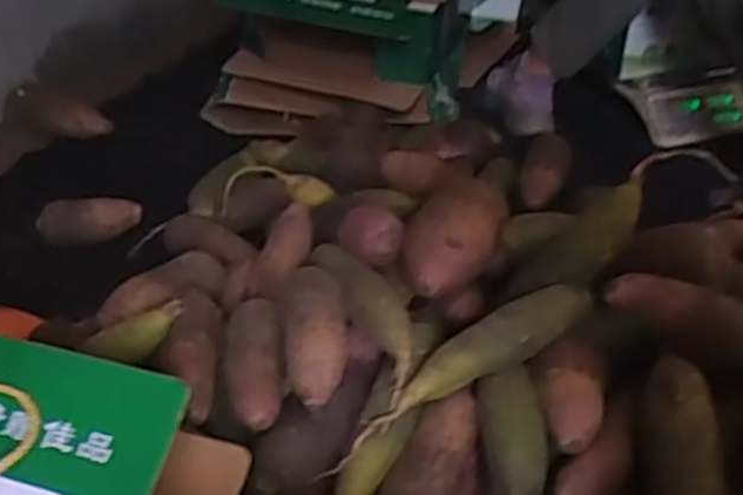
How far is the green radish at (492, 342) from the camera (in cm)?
76.5
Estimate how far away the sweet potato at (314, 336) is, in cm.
78.3
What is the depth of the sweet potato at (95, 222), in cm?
114.4
